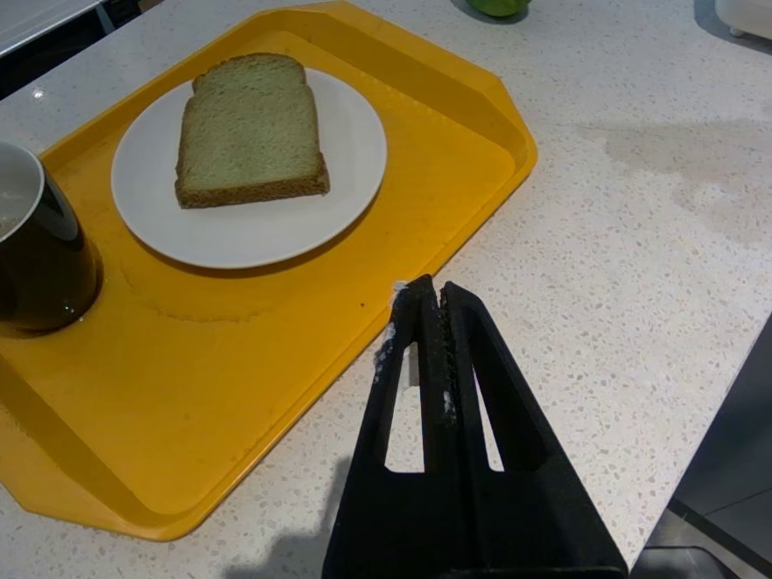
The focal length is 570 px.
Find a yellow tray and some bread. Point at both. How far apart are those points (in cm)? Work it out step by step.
Yellow tray: pixel (122, 412), depth ≈ 34.6 cm
Bread: pixel (249, 156), depth ≈ 41.2 cm
Difference in the image plane ≈ 18.5 cm
Depth difference = 41.2 - 34.6 = 6.6 cm
Straight-line distance = sqrt(difference in the image plane^2 + depth difference^2) = sqrt(18.5^2 + 6.6^2) = 19.6 cm
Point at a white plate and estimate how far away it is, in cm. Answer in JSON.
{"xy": [249, 234], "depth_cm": 39.9}
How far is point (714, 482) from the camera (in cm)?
92.0
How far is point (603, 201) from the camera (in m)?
0.426
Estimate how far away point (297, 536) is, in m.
0.311
